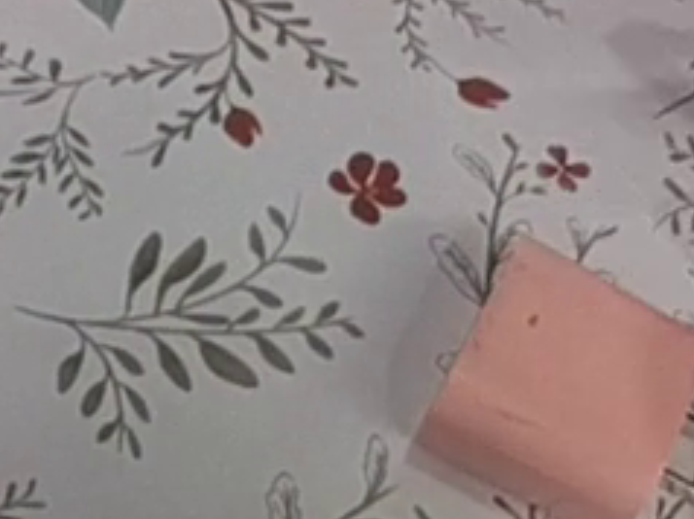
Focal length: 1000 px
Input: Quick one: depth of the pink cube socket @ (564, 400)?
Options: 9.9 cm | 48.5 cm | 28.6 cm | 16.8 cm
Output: 16.8 cm
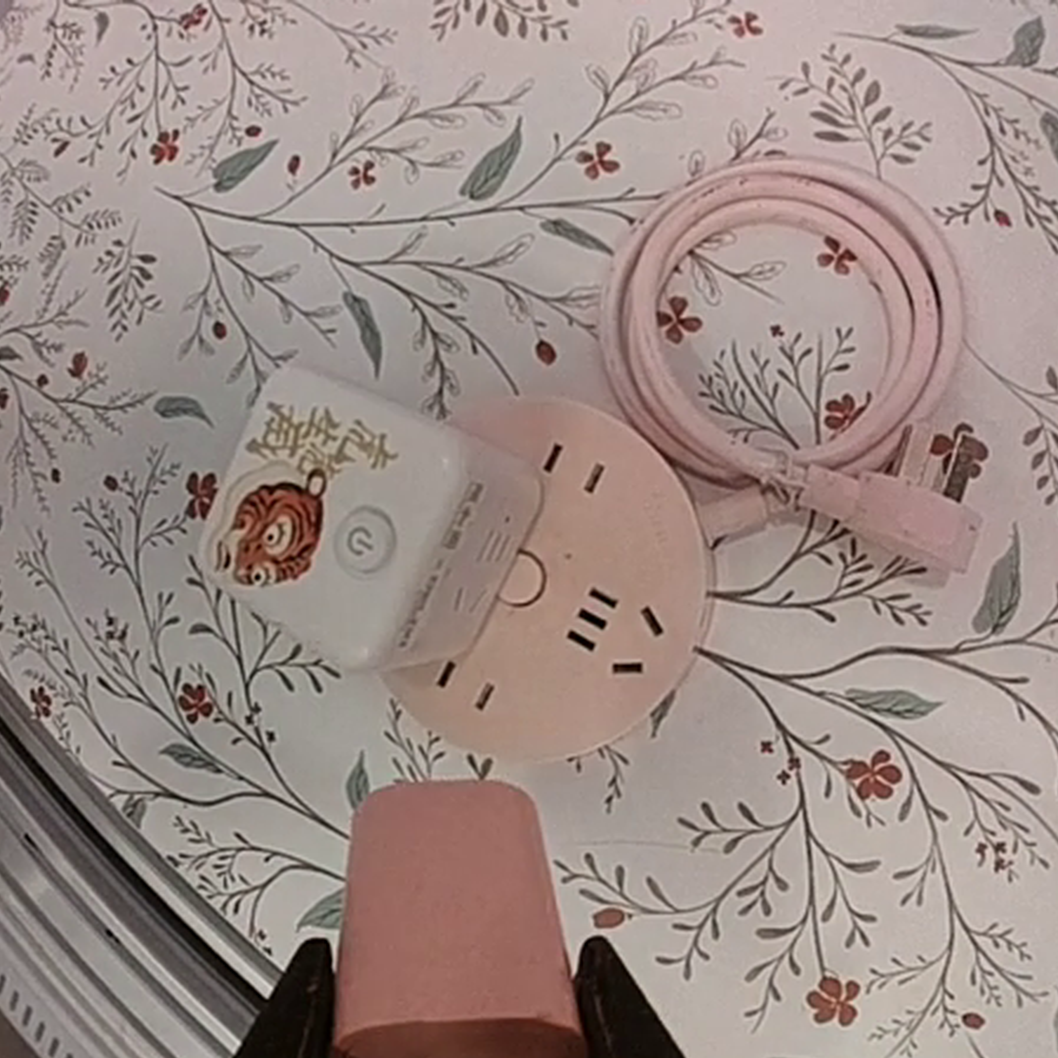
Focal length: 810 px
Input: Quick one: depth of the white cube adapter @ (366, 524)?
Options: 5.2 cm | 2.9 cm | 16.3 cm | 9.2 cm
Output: 16.3 cm
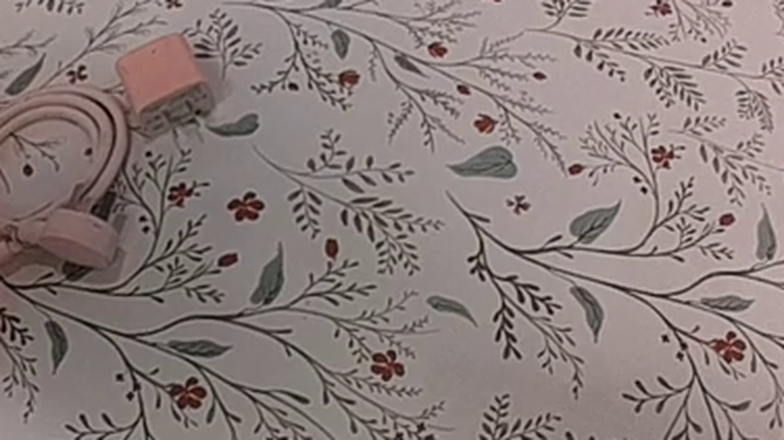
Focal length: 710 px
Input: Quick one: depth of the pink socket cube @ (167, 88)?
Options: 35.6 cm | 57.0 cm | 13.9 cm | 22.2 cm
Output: 35.6 cm
